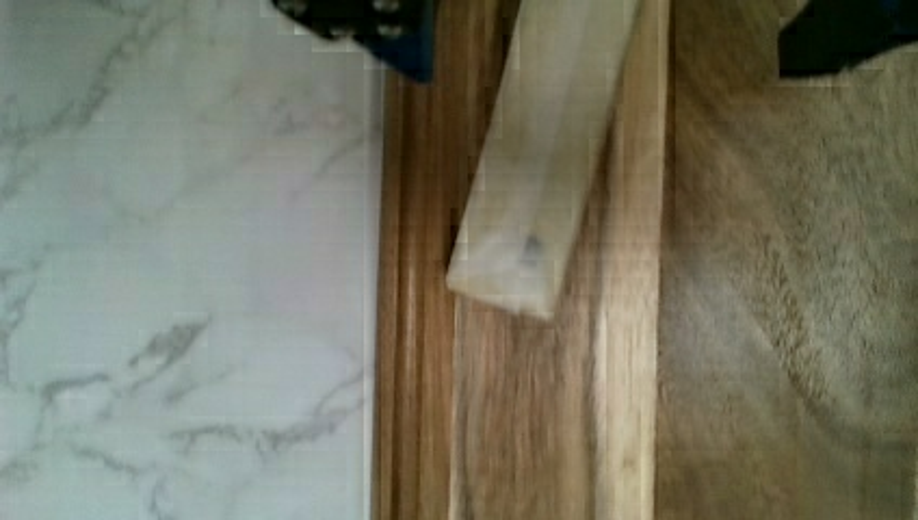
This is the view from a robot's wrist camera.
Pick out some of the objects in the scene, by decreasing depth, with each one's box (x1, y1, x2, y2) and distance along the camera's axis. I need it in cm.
- light wooden block: [446, 0, 637, 318]; 20.2 cm
- wooden cutting board: [375, 0, 918, 520]; 19.8 cm

